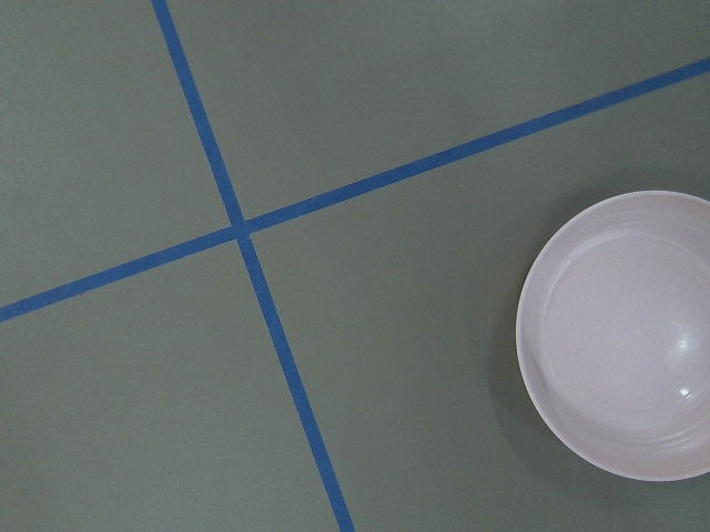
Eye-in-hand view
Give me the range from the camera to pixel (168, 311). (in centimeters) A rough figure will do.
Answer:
38 cm
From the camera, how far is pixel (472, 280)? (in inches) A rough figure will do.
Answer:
15 in
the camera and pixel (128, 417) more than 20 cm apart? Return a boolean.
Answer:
true
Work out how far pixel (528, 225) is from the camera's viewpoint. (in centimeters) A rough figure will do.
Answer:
39 cm
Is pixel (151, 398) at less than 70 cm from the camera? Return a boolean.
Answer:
true
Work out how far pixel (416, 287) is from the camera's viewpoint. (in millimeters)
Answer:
384 mm
